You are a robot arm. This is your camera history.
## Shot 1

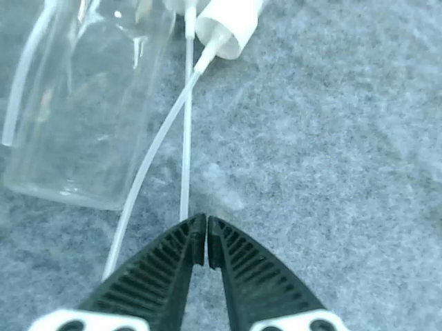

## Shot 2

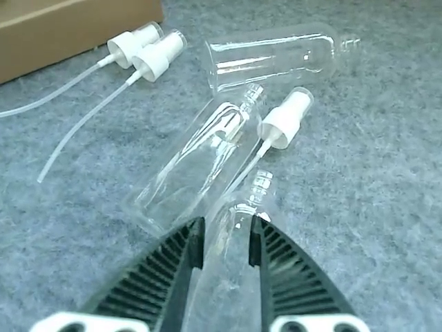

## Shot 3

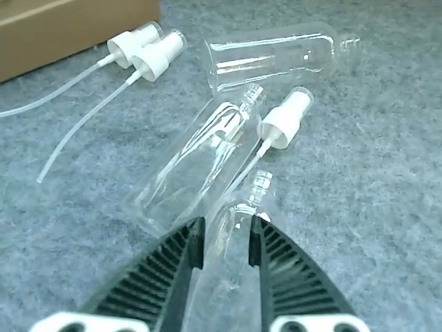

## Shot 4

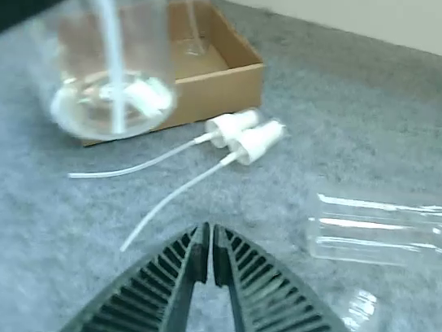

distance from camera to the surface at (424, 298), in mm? 195 mm.
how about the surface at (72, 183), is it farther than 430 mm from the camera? No.
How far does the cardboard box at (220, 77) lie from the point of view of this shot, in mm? 277 mm.
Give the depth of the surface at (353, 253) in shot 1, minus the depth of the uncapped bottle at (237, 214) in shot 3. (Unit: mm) -47 mm.
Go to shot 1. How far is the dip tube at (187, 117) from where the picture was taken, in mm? 141 mm.
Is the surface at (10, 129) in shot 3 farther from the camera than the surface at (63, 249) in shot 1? Yes.
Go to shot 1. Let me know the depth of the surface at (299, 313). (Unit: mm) 76 mm.
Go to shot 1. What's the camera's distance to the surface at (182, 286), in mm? 94 mm.
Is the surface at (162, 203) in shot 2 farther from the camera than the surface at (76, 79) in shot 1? Yes.
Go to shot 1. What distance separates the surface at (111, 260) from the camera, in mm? 130 mm.
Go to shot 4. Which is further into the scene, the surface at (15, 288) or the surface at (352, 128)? The surface at (352, 128).
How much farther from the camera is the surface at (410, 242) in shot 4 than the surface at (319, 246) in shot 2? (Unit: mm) 46 mm.
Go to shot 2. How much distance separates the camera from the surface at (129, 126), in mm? 217 mm.
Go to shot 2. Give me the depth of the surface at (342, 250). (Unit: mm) 172 mm.
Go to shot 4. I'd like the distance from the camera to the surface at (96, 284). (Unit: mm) 205 mm.
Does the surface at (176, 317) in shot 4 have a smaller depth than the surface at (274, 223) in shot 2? Yes.
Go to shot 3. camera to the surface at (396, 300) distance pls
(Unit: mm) 160 mm.
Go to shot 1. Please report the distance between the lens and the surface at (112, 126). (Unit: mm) 140 mm.
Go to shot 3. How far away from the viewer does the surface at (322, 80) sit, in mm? 238 mm.
